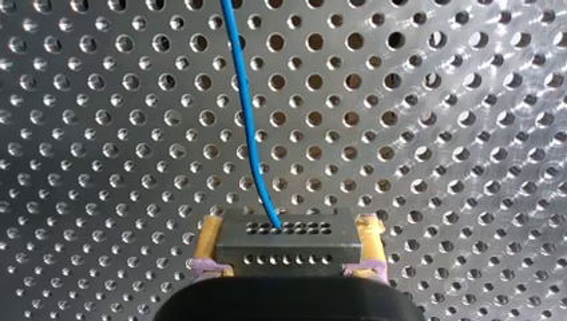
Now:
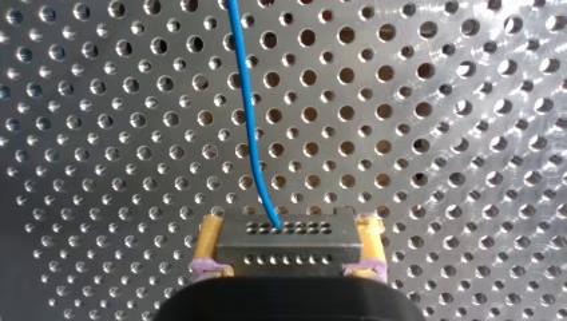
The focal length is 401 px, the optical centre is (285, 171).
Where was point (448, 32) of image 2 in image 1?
out of view
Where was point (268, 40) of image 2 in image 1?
out of view
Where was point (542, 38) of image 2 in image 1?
out of view
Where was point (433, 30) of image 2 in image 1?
out of view
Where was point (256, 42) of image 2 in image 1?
out of view
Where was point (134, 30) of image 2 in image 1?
out of view
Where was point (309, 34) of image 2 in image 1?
out of view
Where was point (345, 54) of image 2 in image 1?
out of view
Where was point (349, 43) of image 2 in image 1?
out of view
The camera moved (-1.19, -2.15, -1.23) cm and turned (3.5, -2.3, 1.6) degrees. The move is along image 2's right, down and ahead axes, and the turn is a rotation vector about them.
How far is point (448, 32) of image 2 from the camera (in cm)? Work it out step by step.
Same point in image 1: out of view, so can't triangulate
Depth by eye: about 20.1 cm
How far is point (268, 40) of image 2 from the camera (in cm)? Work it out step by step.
Same point in image 1: out of view, so can't triangulate
Depth by eye: about 21.6 cm
